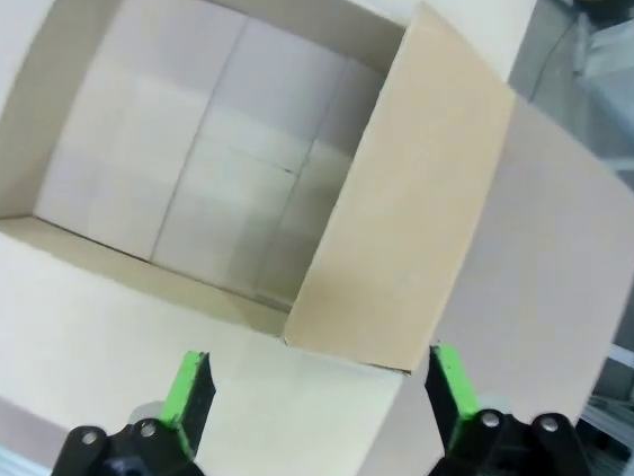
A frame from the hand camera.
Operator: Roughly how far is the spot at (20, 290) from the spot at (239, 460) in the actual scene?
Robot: 20.7 centimetres
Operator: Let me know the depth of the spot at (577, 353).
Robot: 47.5 centimetres
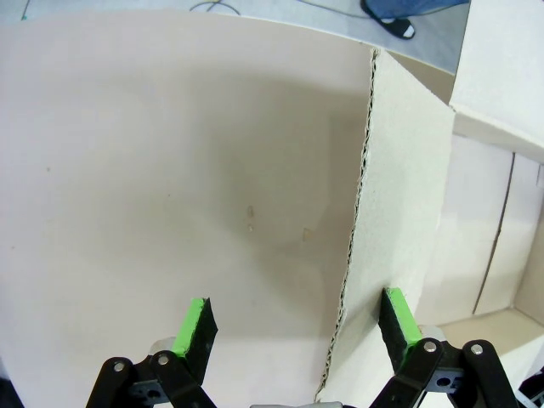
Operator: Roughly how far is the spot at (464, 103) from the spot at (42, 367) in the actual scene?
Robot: 49.6 centimetres
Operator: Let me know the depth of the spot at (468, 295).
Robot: 35.3 centimetres
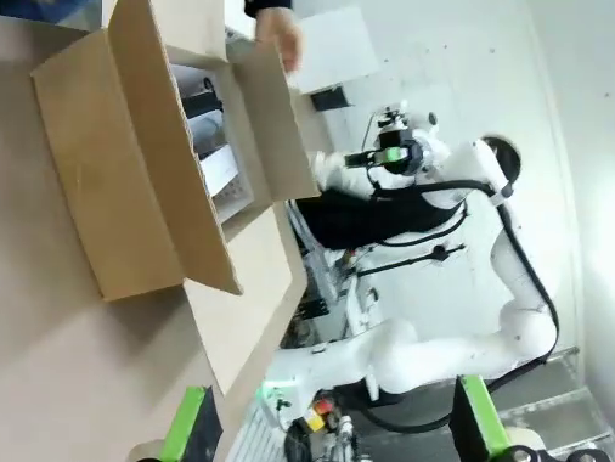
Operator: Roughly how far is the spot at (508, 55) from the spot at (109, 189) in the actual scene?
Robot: 312.2 centimetres
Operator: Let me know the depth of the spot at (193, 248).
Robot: 35.6 centimetres
